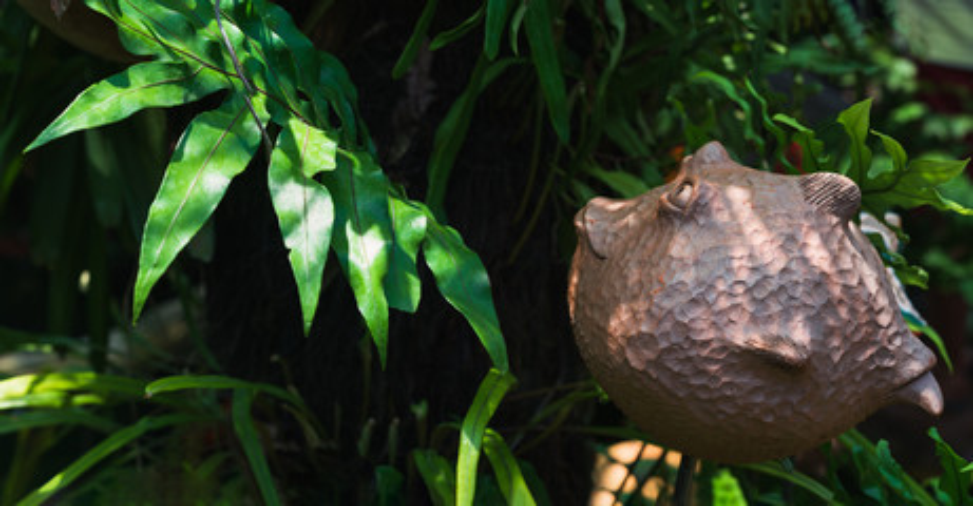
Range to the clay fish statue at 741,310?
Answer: ~34.0 inches.
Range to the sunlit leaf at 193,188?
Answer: ~34.2 inches.
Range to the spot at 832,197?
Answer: ~35.7 inches.
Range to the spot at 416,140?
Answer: ~46.0 inches.
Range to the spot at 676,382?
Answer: ~34.5 inches.
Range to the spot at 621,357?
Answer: ~35.3 inches.
